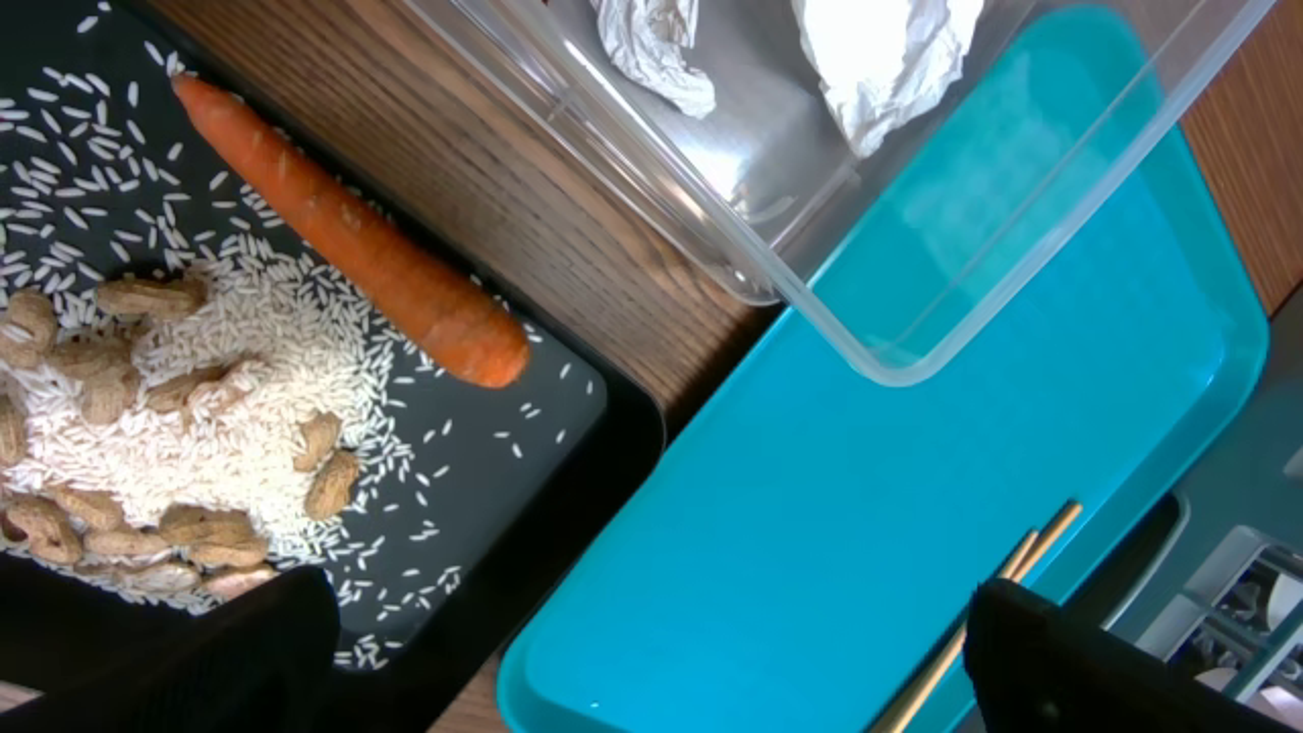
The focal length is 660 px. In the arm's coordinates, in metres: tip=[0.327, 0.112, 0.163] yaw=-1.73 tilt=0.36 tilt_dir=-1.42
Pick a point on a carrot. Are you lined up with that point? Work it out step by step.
Carrot: pixel (422, 294)
Spot straight below the gripper: (507, 331)
Gap right in the picture ≈ -0.026 m
Gap up in the picture ≈ 0.014 m
Picture right, in the arm's axes = (cos(yaw), sin(yaw)) = (cos(-1.73), sin(-1.73)) = (-0.159, -0.987)
Picture up, in the arm's axes = (-sin(yaw), cos(yaw)) = (0.987, -0.159)
Move = gap right × picture right + gap up × picture up = -0.026 × (-0.159, -0.987) + 0.014 × (0.987, -0.159) = (0.018, 0.023) m
Goal = tip + move = (0.327, 0.112) + (0.018, 0.023) = (0.345, 0.135) m
Distance to move = √(0.018² + 0.023²) = 0.029 m
Lined up (within 0.02 m)? 0.029 ≥ 0.02, so no
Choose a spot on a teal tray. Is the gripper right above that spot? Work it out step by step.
Teal tray: pixel (754, 609)
Spot straight below the gripper: (507, 331)
Gap right in the picture ≈ 0.118 m
Gap up in the picture ≈ -0.169 m
Picture right, in the arm's axes = (cos(yaw), sin(yaw)) = (cos(-1.73), sin(-1.73)) = (-0.159, -0.987)
Picture up, in the arm's axes = (-sin(yaw), cos(yaw)) = (0.987, -0.159)
Move = gap right × picture right + gap up × picture up = 0.118 × (-0.159, -0.987) + (-0.169) × (0.987, -0.159) = (-0.186, -0.090) m
Goal = tip + move = (0.327, 0.112) + (-0.186, -0.090) = (0.141, 0.022) m
Distance to move = √((-0.186)² + (-0.090)²) = 0.207 m
Lined up (within 0.02 m)? 0.207 ≥ 0.02, so no
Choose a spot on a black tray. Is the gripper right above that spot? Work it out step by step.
Black tray: pixel (70, 628)
Spot straight below the gripper: (507, 331)
Gap right in the picture ≈ -0.152 m
Gap up in the picture ≈ -0.098 m
Picture right, in the arm's axes = (cos(yaw), sin(yaw)) = (cos(-1.73), sin(-1.73)) = (-0.159, -0.987)
Picture up, in the arm's axes = (-sin(yaw), cos(yaw)) = (0.987, -0.159)
Move = gap right × picture right + gap up × picture up = -0.152 × (-0.159, -0.987) + (-0.098) × (0.987, -0.159) = (-0.073, 0.166) m
Goal = tip + move = (0.327, 0.112) + (-0.073, 0.166) = (0.254, 0.278) m
Distance to move = √((-0.073)² + 0.166²) = 0.181 m
Lined up (within 0.02 m)? 0.181 ≥ 0.02, so no
